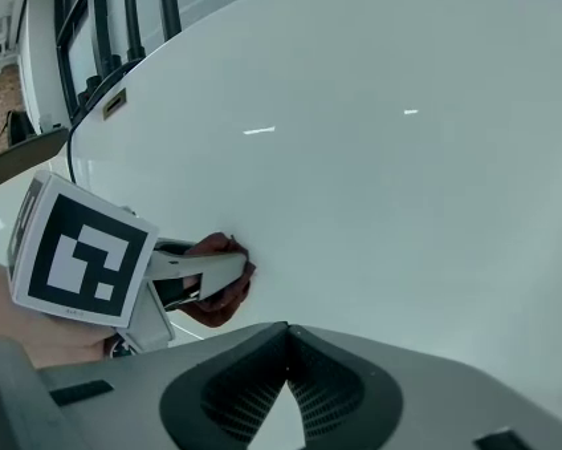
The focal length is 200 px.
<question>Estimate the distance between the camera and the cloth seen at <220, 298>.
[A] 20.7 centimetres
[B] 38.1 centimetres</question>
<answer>A</answer>
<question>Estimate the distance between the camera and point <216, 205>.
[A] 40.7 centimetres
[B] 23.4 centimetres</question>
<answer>B</answer>
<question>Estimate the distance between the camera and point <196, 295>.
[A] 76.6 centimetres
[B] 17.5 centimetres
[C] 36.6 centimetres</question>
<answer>B</answer>
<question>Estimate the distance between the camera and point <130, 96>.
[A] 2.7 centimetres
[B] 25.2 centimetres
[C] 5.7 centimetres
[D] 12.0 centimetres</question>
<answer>B</answer>
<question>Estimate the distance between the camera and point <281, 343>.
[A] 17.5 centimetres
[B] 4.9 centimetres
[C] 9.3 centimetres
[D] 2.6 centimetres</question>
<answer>C</answer>
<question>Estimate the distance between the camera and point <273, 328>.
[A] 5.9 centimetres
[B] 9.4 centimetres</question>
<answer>B</answer>
